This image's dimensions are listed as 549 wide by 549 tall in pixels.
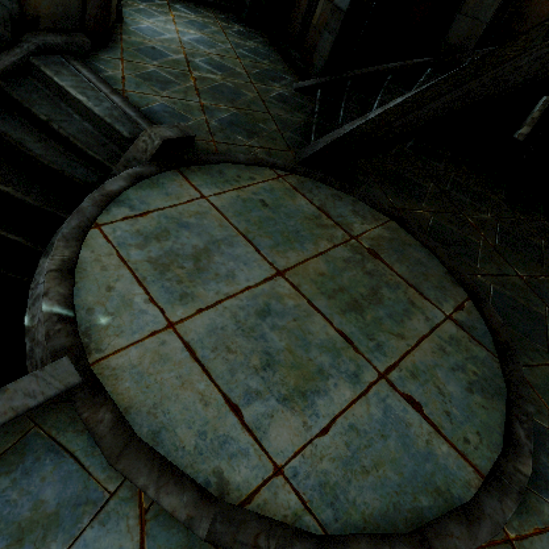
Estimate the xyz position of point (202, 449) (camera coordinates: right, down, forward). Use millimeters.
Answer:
(-382, 872, 2244)

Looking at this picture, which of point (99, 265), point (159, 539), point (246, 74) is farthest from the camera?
point (246, 74)

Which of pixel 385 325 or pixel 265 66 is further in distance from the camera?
pixel 265 66

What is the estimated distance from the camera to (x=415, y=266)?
3.98 metres

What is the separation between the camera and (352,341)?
3093 millimetres

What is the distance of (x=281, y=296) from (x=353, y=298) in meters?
0.62

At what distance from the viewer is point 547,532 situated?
2.63 metres

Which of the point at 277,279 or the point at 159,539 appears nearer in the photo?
the point at 159,539

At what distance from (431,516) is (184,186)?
9.49 feet

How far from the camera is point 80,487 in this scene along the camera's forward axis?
76.6 inches

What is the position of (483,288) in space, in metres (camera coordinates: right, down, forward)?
(1.88, 0.09, 4.08)

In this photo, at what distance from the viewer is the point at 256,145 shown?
15.2ft

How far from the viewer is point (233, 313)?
2899mm

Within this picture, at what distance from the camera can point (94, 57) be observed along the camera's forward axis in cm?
495

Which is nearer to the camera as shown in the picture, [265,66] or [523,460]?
[523,460]

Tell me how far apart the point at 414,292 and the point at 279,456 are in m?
1.94

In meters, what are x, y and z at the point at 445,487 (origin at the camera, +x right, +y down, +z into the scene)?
(0.92, 1.15, 2.59)

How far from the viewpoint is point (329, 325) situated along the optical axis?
312cm

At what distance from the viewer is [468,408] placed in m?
3.04

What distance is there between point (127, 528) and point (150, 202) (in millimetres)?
2289

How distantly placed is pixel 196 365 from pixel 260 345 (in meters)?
0.45

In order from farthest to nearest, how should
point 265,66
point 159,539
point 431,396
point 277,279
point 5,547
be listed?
point 265,66, point 277,279, point 431,396, point 159,539, point 5,547

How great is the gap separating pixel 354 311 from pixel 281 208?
3.99 ft
